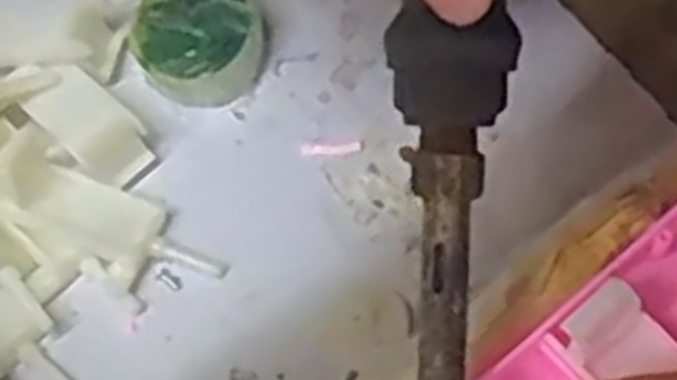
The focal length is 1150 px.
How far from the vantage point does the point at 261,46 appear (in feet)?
0.994

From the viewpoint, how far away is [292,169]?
29.4cm

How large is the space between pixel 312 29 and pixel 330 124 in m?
0.028

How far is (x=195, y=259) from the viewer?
28.5 cm

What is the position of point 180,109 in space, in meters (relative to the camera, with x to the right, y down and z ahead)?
(-0.042, -0.021, 0.303)

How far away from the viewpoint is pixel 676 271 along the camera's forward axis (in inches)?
9.40

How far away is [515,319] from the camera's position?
0.230m

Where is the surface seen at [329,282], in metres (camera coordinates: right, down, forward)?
(-0.002, 0.023, 0.282)

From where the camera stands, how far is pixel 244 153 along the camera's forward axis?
29.8 centimetres

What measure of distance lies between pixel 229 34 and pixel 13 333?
0.299 ft

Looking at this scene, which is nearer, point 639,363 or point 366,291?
point 639,363

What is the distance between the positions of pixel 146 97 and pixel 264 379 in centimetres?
8.6

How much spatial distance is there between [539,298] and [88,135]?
0.121m

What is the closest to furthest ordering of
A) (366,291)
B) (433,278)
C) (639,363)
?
1. (433,278)
2. (639,363)
3. (366,291)

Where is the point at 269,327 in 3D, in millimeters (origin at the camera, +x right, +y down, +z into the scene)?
(-17, 33, 277)

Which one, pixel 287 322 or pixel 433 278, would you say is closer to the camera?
pixel 433 278

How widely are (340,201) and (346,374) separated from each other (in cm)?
4.6

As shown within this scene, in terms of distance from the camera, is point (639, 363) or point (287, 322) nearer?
point (639, 363)

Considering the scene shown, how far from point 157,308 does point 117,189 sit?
3.3 cm

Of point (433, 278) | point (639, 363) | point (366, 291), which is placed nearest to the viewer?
point (433, 278)

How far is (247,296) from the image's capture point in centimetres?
28.2

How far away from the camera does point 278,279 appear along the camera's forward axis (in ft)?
0.929

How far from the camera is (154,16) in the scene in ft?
0.978
